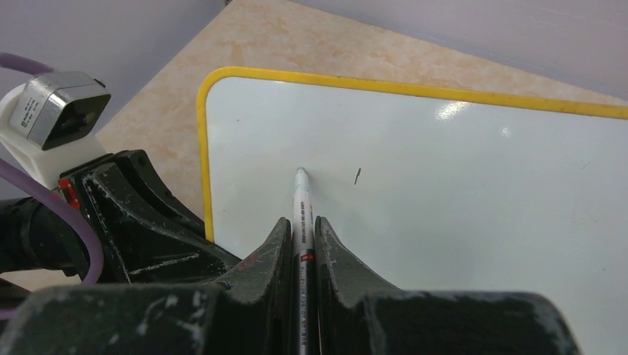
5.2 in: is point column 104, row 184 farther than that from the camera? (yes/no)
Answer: Yes
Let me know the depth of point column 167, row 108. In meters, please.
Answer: 0.514 m
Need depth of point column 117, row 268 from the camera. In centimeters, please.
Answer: 21.3 cm
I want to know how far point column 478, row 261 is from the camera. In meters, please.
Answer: 0.204 m
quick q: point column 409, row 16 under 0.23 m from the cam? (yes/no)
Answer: No
